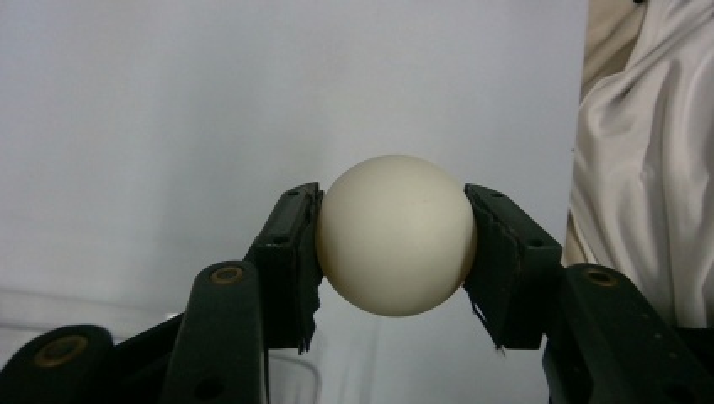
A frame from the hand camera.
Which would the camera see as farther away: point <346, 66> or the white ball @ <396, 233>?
point <346, 66>

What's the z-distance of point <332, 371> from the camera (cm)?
about 25.7 centimetres

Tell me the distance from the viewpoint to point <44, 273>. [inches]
about 9.9 inches

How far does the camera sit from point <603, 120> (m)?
about 0.315 metres

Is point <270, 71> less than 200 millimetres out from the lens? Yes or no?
no

